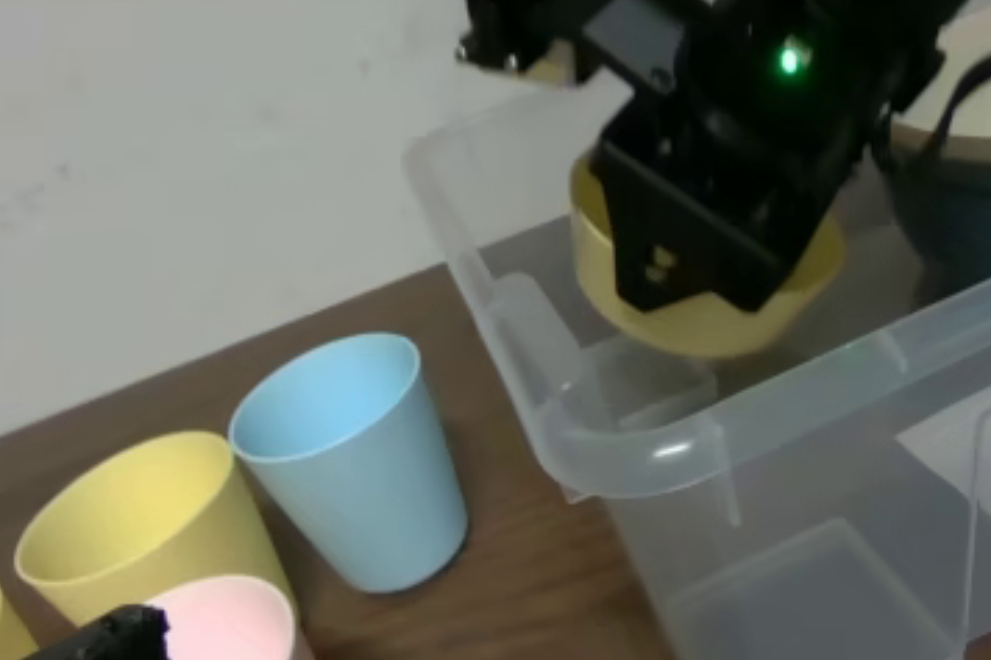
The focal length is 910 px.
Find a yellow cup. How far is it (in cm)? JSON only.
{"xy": [185, 544], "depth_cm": 29.7}
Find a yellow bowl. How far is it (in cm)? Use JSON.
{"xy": [700, 327], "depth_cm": 30.9}
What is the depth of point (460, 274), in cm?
26.6
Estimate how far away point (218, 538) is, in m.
0.31
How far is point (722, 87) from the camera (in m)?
0.24
